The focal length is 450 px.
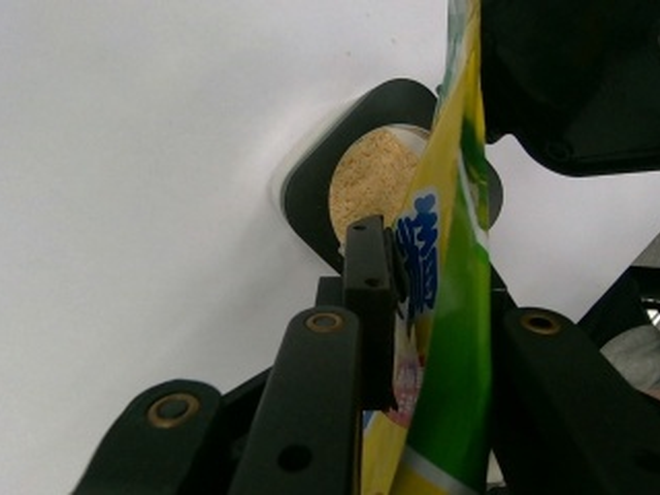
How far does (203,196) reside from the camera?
0.236 metres

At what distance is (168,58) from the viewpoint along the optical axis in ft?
0.721

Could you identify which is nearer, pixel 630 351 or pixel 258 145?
pixel 258 145

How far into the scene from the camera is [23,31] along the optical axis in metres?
0.206

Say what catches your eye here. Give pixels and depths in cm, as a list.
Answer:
- yellow-green snack bag (452,310): 7.5 cm
- white sheet (77,155): 22.0 cm
- black dish (308,180): 16.3 cm

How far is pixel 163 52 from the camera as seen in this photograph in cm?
21.9

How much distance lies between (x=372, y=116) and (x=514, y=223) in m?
0.155

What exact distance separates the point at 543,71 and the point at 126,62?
0.604 feet

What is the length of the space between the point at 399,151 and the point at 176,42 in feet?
0.417

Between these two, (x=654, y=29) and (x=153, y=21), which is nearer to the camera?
(x=654, y=29)

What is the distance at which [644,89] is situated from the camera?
116 millimetres

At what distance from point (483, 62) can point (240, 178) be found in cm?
13.4

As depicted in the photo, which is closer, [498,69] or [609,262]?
[498,69]

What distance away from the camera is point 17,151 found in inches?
8.46

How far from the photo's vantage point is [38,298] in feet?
0.751

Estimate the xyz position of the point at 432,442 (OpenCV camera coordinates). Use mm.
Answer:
(17, 32, 72)

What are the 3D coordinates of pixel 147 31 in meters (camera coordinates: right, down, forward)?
(-0.086, -0.102, 0.216)

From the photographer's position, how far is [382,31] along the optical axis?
0.237 meters
